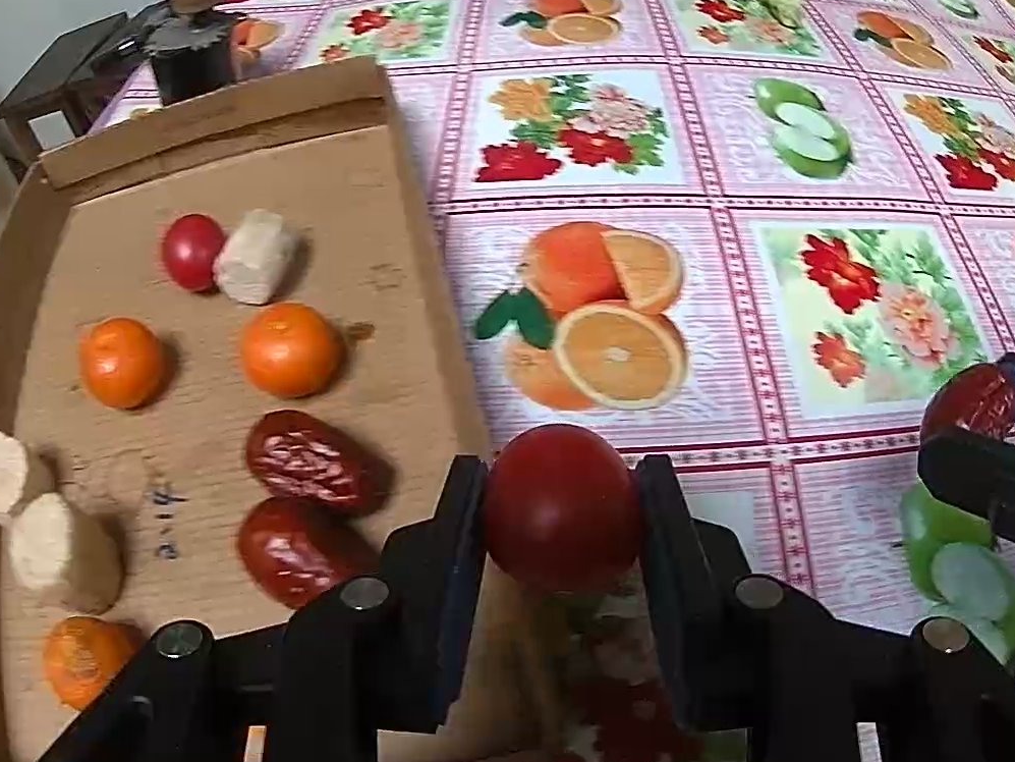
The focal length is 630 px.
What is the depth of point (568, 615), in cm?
16.8
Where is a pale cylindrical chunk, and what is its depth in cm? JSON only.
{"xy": [61, 552], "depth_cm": 13.3}
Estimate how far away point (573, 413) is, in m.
0.210
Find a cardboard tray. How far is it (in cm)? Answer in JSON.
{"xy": [311, 143], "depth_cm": 29.7}
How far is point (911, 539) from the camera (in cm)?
17.7
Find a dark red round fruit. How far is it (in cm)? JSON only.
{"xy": [559, 501], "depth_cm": 10.3}
